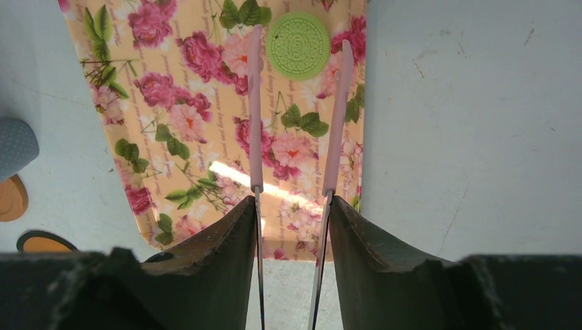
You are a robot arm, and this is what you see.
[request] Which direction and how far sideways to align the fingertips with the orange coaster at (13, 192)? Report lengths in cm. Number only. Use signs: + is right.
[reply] -29.9
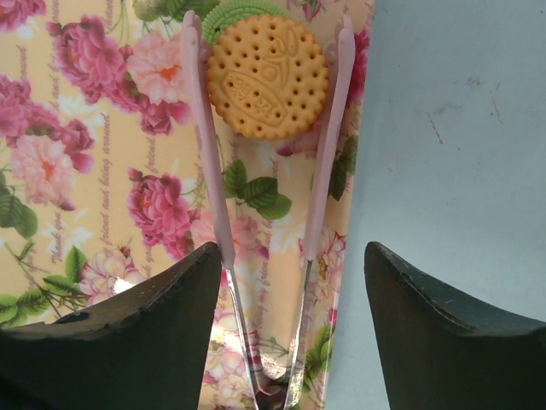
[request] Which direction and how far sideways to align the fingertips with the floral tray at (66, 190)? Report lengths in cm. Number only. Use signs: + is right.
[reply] -10.5
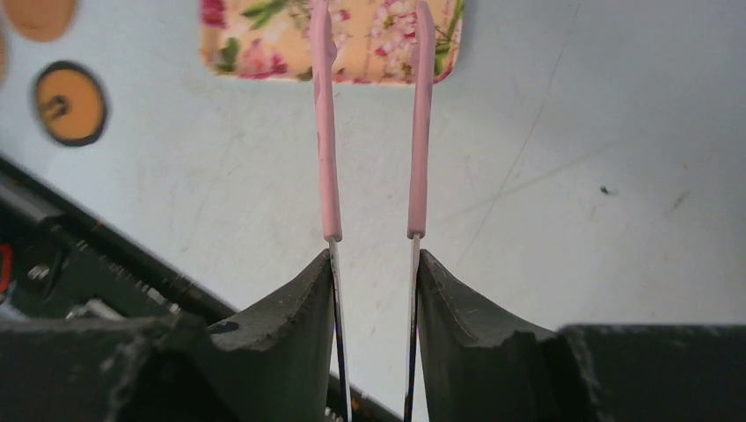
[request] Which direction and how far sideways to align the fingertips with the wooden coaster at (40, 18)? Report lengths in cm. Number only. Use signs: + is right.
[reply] -32.2
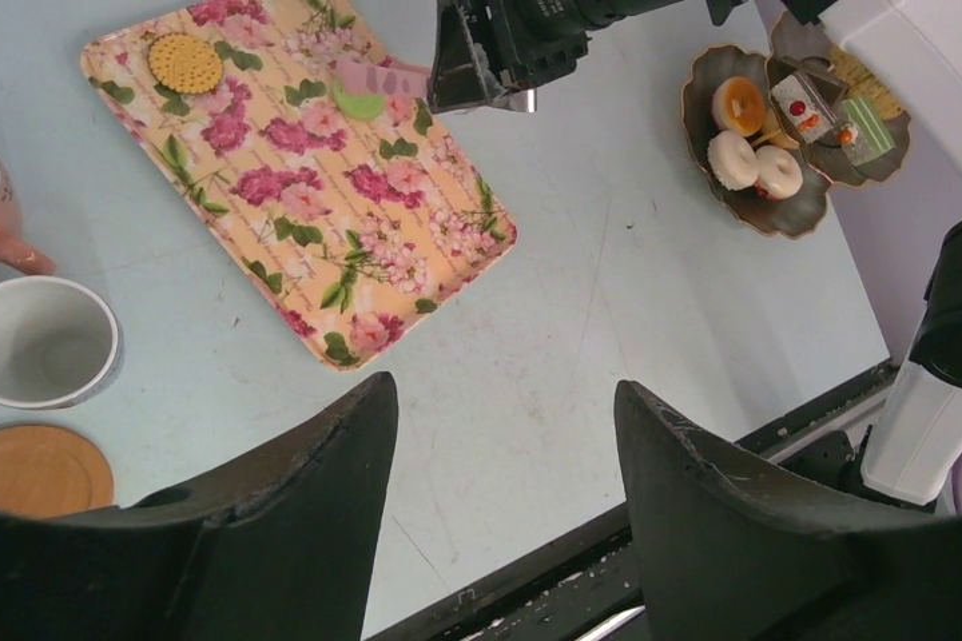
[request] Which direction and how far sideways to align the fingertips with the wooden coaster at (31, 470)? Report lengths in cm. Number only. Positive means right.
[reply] -28.4
